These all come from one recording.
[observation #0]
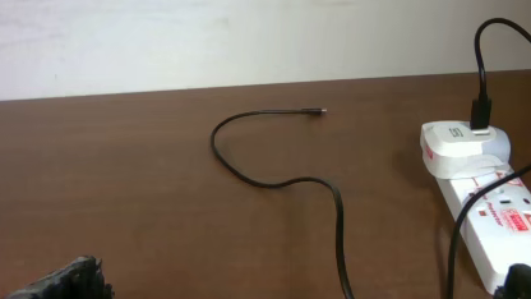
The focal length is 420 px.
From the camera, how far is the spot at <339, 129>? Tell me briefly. I'd estimate 49.4 cm.
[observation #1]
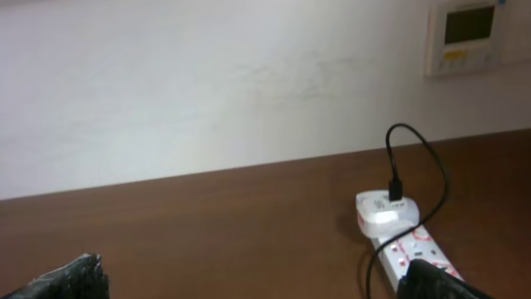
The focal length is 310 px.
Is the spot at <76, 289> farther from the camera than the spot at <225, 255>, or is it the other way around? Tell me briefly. The more distant is the spot at <225, 255>.
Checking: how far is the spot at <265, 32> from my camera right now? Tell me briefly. Roughly 56.0 cm.
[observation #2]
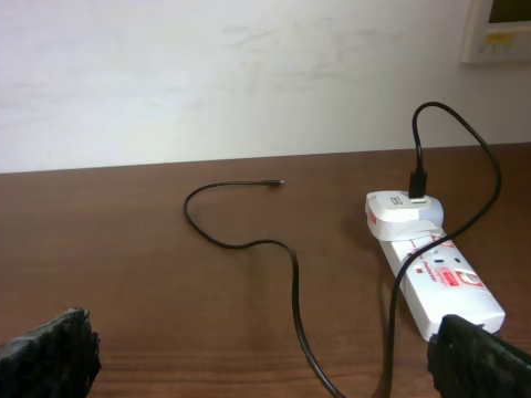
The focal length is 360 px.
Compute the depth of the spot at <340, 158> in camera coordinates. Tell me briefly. Roughly 60.9 cm.
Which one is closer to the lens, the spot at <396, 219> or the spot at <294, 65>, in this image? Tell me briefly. That's the spot at <396, 219>.
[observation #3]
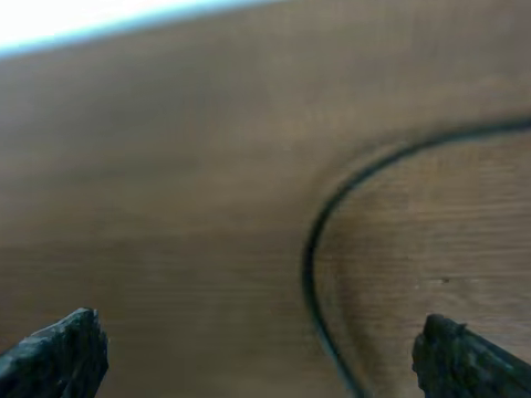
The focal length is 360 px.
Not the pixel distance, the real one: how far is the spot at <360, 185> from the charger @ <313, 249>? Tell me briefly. ~3.6 cm
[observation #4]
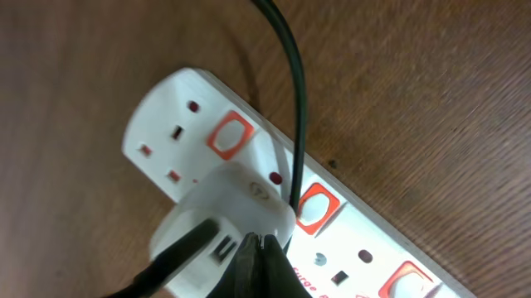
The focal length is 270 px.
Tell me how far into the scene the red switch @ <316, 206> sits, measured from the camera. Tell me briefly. I'd say 12.4 cm.
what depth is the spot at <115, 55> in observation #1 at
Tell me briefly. The spot at <115, 55> in observation #1 sits about 56.4 cm away.
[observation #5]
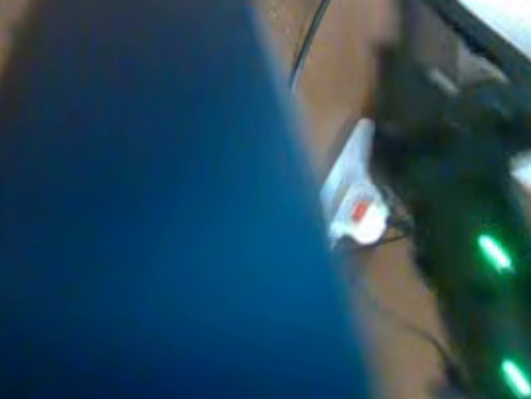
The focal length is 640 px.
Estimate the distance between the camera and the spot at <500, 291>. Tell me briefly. Looks like 32.3 cm.
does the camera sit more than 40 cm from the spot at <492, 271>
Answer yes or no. No.
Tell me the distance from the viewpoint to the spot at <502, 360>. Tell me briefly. Depth: 32.1 cm.
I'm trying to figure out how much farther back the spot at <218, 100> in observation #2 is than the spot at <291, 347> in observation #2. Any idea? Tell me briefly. About 28.4 cm further away.
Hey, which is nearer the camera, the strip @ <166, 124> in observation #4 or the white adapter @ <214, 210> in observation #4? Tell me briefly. The white adapter is closer.
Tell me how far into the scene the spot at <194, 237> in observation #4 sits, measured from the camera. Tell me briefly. 9.4 cm from the camera.
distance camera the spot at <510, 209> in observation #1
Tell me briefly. Around 44.5 cm.
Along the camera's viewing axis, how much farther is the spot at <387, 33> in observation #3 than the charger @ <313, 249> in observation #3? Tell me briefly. Roughly 3.2 cm farther from the camera.
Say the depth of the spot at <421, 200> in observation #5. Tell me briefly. Its depth is about 33.9 cm.
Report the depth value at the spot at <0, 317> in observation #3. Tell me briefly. 18.1 cm or so.
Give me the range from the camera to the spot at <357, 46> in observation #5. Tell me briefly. It's 51.2 cm away.
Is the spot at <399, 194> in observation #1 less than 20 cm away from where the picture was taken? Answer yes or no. No.
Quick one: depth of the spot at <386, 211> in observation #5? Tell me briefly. It's 58.9 cm away.
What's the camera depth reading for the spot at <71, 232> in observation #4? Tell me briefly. 23.4 cm, roughly.
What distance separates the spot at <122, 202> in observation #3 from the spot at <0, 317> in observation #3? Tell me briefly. Close to 8.4 cm.
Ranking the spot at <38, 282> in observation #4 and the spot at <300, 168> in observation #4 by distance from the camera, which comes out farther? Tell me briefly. It would be the spot at <38, 282> in observation #4.
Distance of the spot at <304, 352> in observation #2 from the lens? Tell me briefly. Roughly 28.4 cm.
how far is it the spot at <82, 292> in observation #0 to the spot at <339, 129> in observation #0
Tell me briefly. I'd say 42.7 cm.
